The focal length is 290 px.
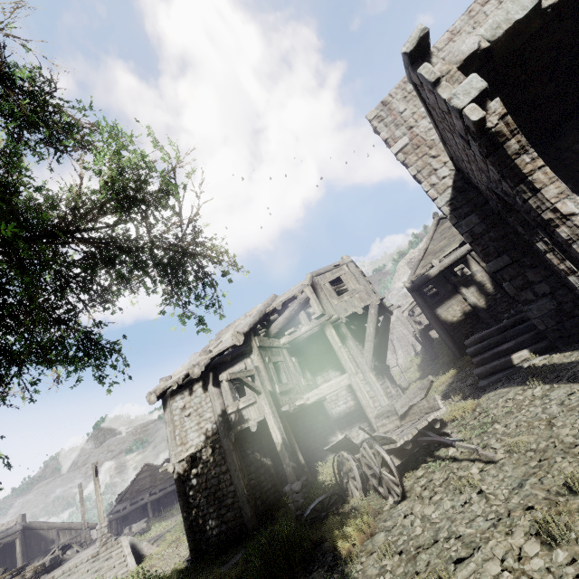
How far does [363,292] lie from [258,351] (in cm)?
646

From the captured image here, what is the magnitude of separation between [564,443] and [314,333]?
10.2 meters

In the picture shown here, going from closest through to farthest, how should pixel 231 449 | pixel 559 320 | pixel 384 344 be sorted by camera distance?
pixel 559 320, pixel 231 449, pixel 384 344

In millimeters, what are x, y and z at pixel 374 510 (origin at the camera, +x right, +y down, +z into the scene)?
(1626, 4253, 5566)

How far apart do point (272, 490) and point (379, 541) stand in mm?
7640

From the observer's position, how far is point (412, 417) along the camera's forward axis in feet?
23.7

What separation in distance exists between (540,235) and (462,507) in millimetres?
6440

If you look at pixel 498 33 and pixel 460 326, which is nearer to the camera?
pixel 498 33

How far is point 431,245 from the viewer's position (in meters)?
21.1

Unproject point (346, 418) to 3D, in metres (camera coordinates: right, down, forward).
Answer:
(2.68, 6.11, 13.72)

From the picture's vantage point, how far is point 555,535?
2.83 meters

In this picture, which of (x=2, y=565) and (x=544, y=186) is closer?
(x=544, y=186)

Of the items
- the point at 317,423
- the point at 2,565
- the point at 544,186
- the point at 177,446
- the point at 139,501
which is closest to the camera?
the point at 544,186

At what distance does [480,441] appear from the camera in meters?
5.96

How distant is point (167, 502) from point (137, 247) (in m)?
45.3

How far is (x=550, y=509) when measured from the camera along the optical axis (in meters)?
3.32

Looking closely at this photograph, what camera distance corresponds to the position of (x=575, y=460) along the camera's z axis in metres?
3.83

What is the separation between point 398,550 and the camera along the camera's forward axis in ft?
13.8

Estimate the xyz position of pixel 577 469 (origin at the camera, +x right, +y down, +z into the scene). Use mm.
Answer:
(3326, 2073, 3342)

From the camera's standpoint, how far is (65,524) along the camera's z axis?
2969cm

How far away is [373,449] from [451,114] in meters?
7.02

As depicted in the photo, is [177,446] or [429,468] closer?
[429,468]

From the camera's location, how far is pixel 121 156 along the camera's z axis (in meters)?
2.89
